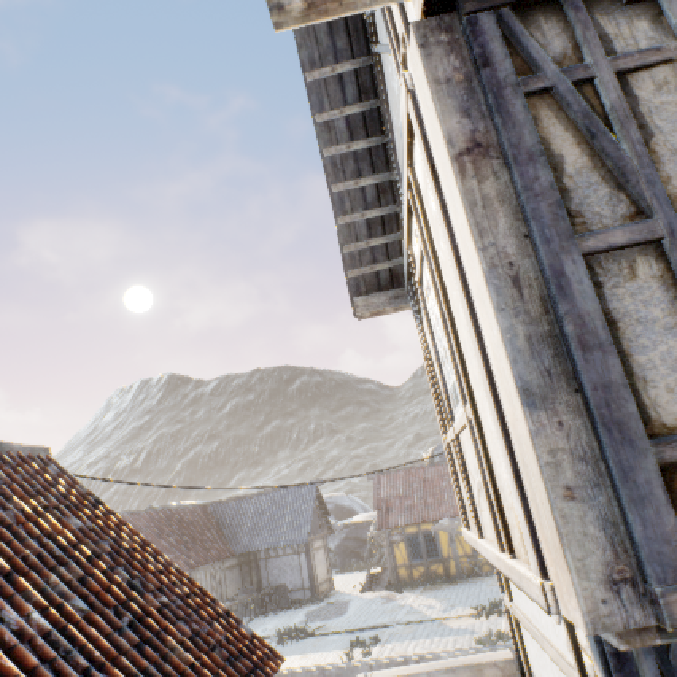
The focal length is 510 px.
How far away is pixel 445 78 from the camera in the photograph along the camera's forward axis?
103 inches

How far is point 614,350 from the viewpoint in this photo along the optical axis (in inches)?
80.9

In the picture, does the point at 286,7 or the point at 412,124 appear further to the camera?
the point at 412,124

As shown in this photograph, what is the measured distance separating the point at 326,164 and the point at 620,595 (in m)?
5.50

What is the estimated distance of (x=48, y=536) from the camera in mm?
5295

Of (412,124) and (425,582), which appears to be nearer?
(412,124)

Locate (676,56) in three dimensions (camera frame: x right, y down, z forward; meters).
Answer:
(1.63, -1.36, 2.41)

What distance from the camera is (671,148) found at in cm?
231

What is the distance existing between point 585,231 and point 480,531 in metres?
2.83

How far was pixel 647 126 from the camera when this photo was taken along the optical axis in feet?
7.74

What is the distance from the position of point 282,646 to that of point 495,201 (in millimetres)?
20990

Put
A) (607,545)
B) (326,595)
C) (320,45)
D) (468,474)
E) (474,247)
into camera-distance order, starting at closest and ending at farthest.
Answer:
(607,545), (474,247), (468,474), (320,45), (326,595)

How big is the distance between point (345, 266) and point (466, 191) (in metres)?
4.38

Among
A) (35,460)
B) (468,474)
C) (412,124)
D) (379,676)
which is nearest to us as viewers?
(412,124)

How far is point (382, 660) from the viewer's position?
599 inches

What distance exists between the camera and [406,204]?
4.34 meters

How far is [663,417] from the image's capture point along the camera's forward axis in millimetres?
1996

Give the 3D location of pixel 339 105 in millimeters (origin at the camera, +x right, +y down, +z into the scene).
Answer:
(19, -2768, 5999)

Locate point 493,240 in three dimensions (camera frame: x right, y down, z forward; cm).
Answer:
(72, -45, 234)

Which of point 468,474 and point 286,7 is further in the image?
point 468,474

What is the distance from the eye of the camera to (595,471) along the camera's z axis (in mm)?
2008

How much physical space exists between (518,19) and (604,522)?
2430mm

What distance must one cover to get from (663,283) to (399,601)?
24.1m
